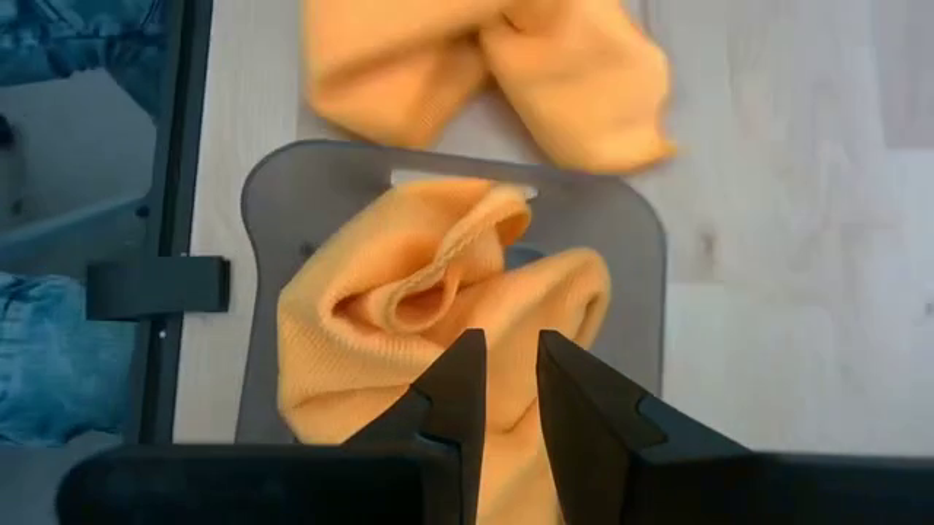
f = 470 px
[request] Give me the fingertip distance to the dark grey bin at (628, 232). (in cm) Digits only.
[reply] 16.0
